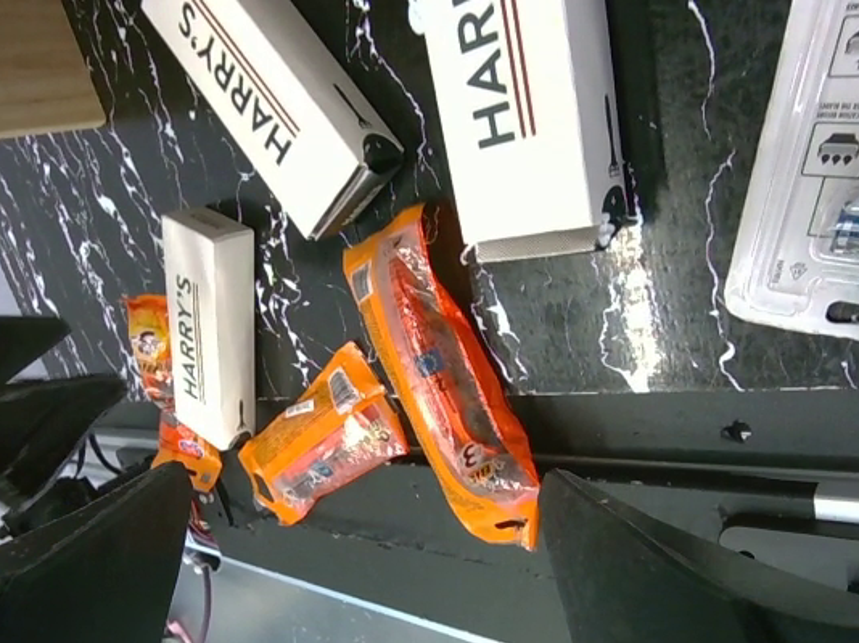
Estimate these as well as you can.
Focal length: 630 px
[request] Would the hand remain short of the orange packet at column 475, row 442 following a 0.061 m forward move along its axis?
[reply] Yes.
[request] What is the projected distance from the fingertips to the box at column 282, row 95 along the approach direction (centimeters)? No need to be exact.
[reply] The box at column 282, row 95 is 22 cm ahead.
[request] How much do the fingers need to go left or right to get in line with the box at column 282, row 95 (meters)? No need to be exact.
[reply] Something like 0.04 m left.
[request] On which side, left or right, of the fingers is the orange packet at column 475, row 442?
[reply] Going by the photo, right.
